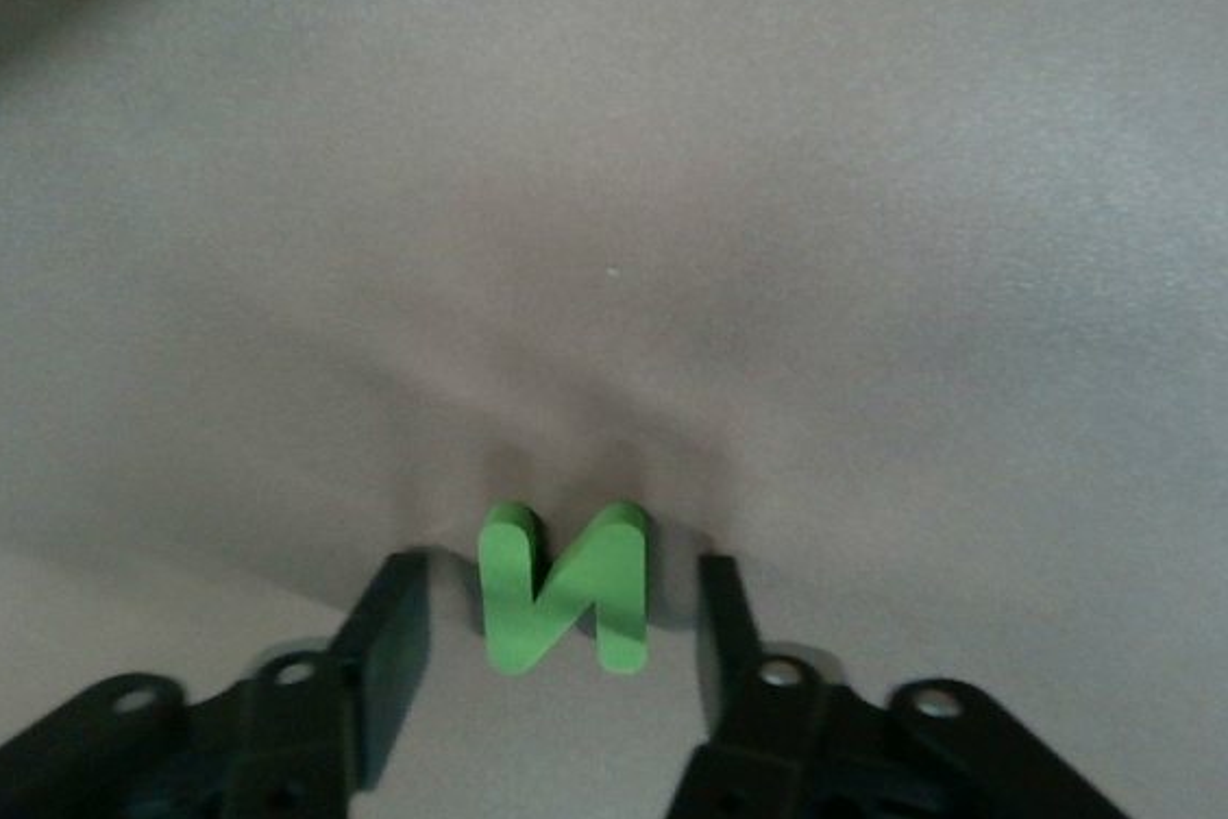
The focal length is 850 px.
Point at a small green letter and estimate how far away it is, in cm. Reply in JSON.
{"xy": [602, 573], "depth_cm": 15.0}
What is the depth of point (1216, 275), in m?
0.14
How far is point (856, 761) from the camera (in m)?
0.10
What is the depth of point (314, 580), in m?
0.16
